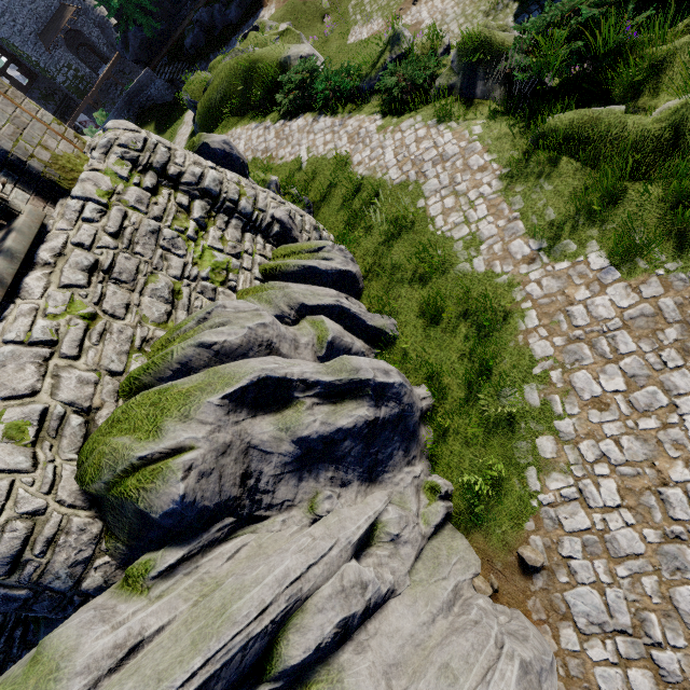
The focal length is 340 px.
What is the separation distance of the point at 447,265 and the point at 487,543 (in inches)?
200

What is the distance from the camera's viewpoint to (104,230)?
5.25 m

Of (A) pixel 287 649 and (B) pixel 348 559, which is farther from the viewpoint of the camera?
(B) pixel 348 559

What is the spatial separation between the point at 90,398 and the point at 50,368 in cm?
54

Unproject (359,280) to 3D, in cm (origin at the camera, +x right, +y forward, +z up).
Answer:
(34, 800, 149)

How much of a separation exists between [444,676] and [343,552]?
153 centimetres

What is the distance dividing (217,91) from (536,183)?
16344 mm

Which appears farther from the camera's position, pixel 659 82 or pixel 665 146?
pixel 659 82

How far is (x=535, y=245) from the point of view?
638 centimetres

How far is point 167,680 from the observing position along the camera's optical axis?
2.59 metres

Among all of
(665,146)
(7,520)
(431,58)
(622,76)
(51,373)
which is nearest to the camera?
(7,520)

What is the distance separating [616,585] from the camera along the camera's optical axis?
14.6ft

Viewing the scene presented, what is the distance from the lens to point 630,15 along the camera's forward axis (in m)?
7.20

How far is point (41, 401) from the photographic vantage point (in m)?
3.79

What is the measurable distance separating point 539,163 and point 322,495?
7467mm

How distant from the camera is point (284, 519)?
4.05 meters

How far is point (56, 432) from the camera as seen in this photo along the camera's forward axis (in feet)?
12.3

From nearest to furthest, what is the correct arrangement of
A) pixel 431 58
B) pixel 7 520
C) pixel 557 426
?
pixel 7 520 → pixel 557 426 → pixel 431 58

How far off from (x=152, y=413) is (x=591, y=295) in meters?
6.45

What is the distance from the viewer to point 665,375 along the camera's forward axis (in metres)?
4.79

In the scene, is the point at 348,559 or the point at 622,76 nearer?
the point at 348,559

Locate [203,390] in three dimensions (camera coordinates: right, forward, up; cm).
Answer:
(-154, 374, -50)

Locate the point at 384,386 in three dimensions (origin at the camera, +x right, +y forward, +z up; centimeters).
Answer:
(54, 474, -57)
